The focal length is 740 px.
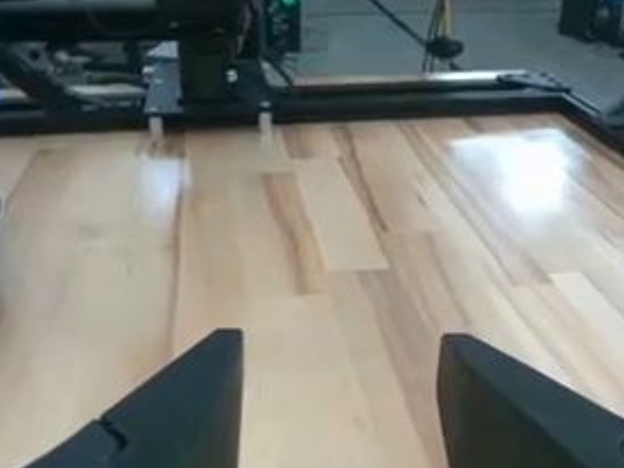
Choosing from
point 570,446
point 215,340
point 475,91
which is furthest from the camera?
point 475,91

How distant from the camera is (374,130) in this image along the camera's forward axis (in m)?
0.77

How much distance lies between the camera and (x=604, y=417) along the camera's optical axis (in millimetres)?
79

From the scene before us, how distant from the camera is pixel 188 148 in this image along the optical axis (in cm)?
71.4

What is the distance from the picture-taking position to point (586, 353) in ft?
1.37

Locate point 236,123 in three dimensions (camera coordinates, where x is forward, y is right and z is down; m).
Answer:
(0.773, -0.080, -0.117)

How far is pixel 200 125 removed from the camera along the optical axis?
76.6cm

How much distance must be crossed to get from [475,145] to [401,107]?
0.11m

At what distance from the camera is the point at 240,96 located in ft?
2.52

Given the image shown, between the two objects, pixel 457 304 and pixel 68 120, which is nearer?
pixel 457 304

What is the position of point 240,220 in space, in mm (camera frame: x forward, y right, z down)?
(566, -55, -11)

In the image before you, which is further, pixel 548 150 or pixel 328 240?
pixel 548 150

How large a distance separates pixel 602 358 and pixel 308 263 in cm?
19.5

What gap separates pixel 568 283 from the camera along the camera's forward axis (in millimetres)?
487

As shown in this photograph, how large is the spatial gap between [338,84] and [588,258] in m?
0.42

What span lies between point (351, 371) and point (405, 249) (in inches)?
5.96

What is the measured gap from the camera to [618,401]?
0.38m

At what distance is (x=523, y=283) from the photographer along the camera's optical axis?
486 mm

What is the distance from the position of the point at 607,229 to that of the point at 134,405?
0.54 metres

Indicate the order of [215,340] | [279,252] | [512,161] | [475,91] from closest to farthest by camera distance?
[215,340], [279,252], [512,161], [475,91]

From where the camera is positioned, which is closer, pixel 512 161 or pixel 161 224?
pixel 161 224

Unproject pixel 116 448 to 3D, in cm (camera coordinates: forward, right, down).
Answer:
(6.7, -1.8, 2.0)

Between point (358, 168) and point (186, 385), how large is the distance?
1.947ft
